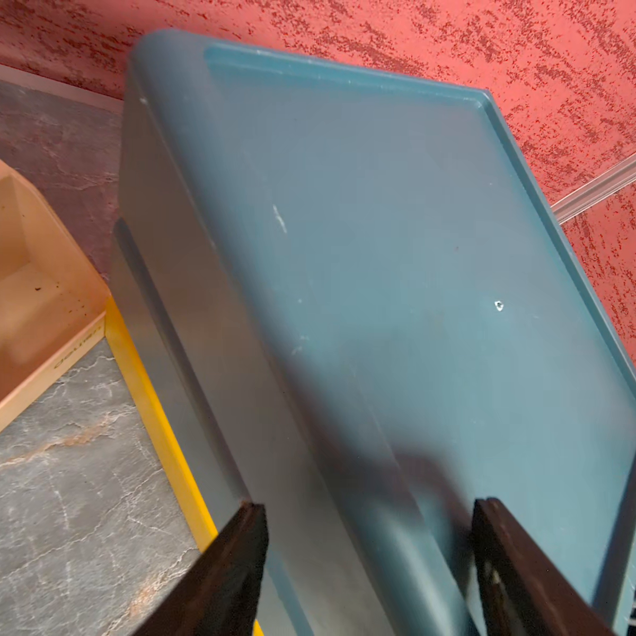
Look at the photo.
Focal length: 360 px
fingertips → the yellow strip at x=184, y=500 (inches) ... 7
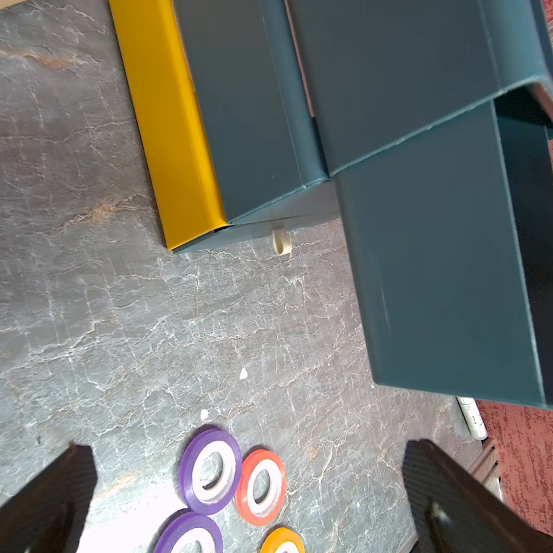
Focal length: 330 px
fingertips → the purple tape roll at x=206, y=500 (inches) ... 7
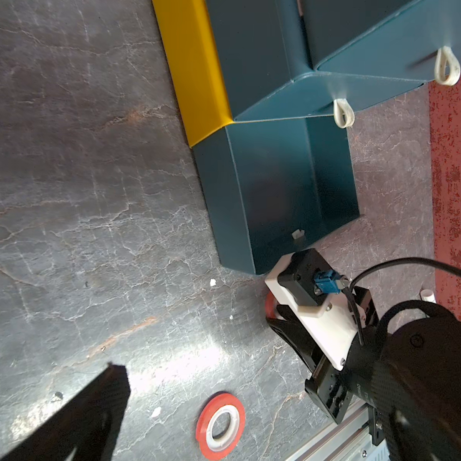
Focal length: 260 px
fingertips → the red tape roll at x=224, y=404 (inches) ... 8
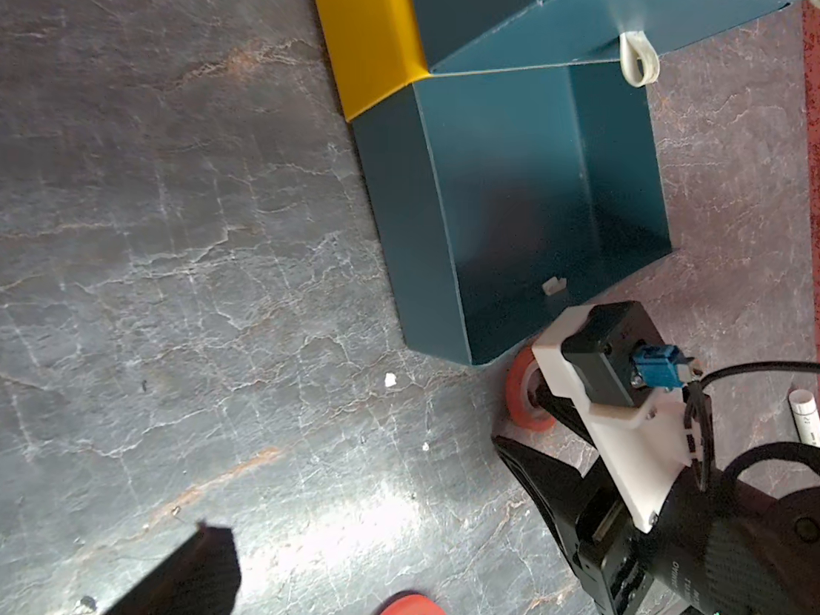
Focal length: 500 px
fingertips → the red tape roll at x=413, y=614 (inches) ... 8
